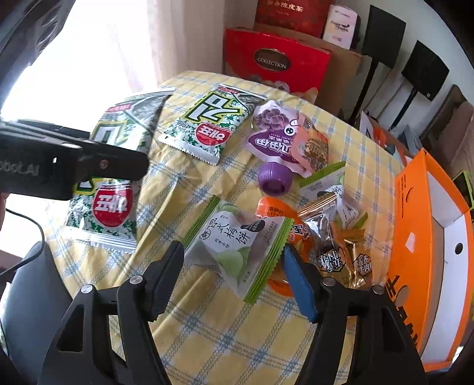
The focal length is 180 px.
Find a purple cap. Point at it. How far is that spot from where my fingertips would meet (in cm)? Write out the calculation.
Where the fingertips would meet: at (233, 247), depth ≈ 12.9 cm
Purple cap: at (275, 177), depth ≈ 14.9 cm
Ahead = object depth - fingertip depth = 14.9 - 12.9 = 2.0 cm
Right of the fingertips ≈ 3.5 cm
Down from the fingertips ≈ -5.3 cm
Straight-line distance = √(ahead² + right² + down²) = √(2.0² + 3.5² + (-5.3)²) = 6.7 cm
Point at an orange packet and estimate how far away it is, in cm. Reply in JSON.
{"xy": [270, 206], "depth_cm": 15.4}
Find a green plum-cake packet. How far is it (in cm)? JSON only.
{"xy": [234, 243], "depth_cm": 11.3}
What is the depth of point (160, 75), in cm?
29.9
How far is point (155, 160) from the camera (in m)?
0.183
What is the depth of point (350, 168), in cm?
19.4
